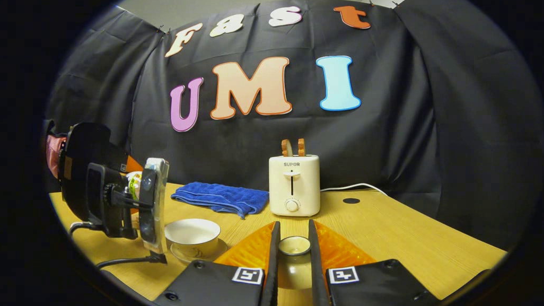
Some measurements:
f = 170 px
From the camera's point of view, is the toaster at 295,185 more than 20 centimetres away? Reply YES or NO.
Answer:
YES.
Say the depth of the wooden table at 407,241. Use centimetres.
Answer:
Around 19.6 centimetres.
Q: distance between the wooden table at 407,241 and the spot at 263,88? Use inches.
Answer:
Around 32.1 inches.
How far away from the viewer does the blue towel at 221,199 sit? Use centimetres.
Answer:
Around 50.0 centimetres.
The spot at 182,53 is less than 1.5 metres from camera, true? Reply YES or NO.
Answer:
YES.
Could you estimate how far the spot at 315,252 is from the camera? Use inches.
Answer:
Around 3.4 inches.
